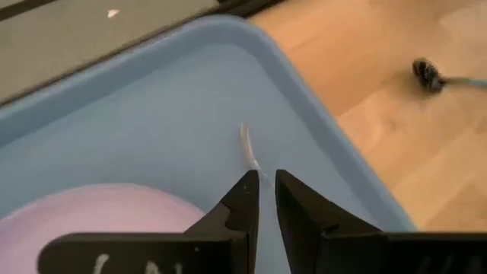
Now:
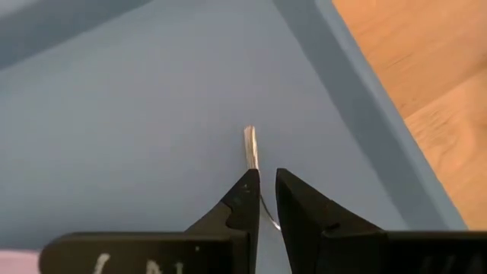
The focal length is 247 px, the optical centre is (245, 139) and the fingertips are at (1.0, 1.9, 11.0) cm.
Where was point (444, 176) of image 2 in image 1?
[366, 153]
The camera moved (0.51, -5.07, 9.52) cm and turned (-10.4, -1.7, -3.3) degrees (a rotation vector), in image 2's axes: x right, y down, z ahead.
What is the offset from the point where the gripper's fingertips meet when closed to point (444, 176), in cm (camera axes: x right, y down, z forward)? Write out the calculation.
Match in image 1: (366, 153)
Lens distortion: small
Corrected for the turn = (366, 153) rotated by (10.4, 1.7, 3.3) degrees = (376, 115)
Disparity in x = 376 − 444 = -68 px
Pixels from centre = 376 − 245 = 131 px
Depth = (focal length × move right − pixels from centre × move ahead) ÷ disparity = (247 × 0.51 − 131 × 9.52) ÷ (-68) = (125.97 − 1247.12) ÷ (-68) = -1121.15 ÷ (-68) = 16.5 cm
Right of the camera ≈ 13.5 cm
Down from the camera ≈ 2.5 cm
Offset = (right, down, depth) − fingertips = (13.5, 2.5, 16.5) − (1.0, 1.9, 11.0) = (12.5, 0.6, 5.5) cm
Would the fingertips close on that exact spot? no
